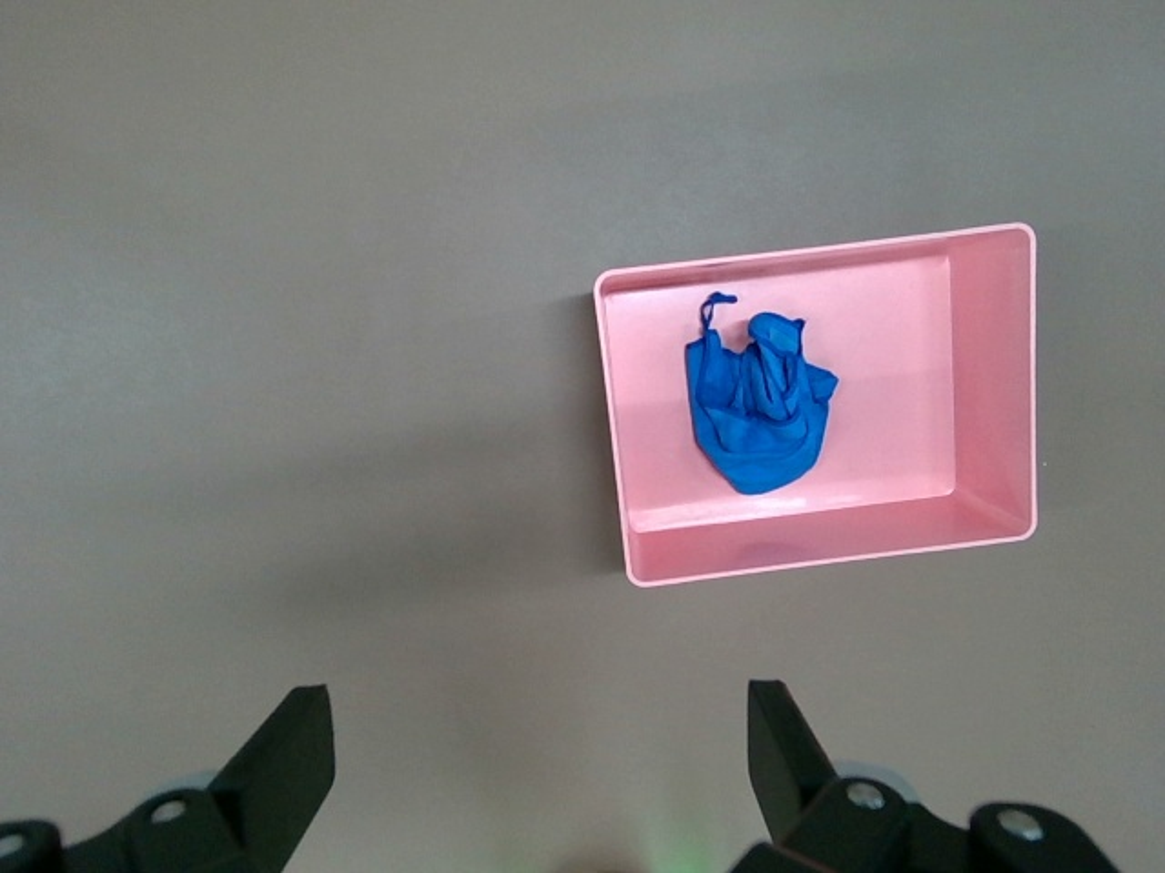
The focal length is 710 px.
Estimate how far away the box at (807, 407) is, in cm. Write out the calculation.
Actual span ≈ 33.0 cm
Endpoints: (611, 430), (1032, 381)
Span in pixels = sqrt((1032 - 611)^2 + (430 - 381)^2) = 424 px
Depth = focal length * actual span / span in pixels = 710 * 33.0 / 424 = 55.3 cm
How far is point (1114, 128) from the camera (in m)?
0.58
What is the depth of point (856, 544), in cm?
57.0
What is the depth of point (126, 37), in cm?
55.9
